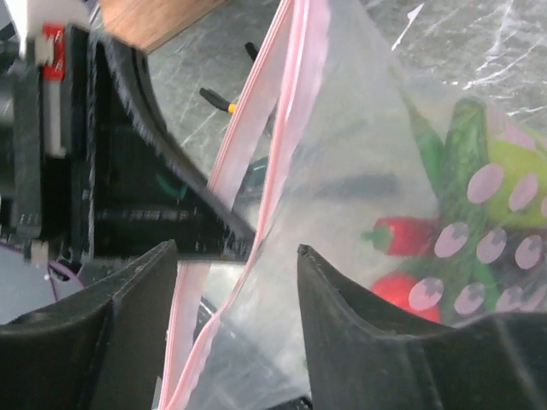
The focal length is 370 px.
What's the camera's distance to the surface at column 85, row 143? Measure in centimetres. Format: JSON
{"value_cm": 14.9}
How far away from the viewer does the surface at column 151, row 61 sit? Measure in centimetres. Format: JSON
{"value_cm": 56.9}
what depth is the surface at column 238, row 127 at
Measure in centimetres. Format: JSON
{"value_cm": 17.1}
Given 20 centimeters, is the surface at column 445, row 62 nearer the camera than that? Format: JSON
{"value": false}
